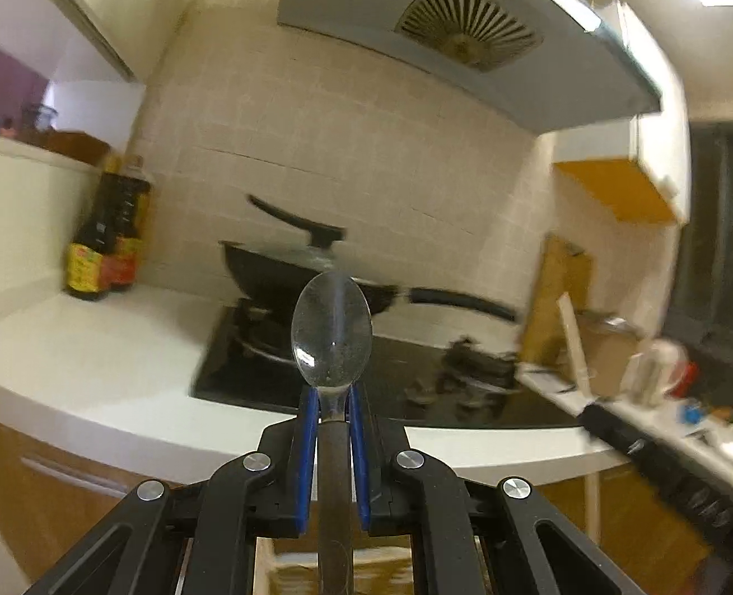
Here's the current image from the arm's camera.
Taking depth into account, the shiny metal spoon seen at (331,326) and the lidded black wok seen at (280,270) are 33.3 centimeters apart.
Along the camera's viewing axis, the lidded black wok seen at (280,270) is 44.8 centimeters out.
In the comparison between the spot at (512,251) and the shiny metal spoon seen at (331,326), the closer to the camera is the shiny metal spoon seen at (331,326).
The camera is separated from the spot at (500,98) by 87.4 centimeters.
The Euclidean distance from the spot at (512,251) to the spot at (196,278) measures 93.4 centimeters.
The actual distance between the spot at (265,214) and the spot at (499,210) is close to 69.5 centimeters.
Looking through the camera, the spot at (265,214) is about 79.8 centimeters away.
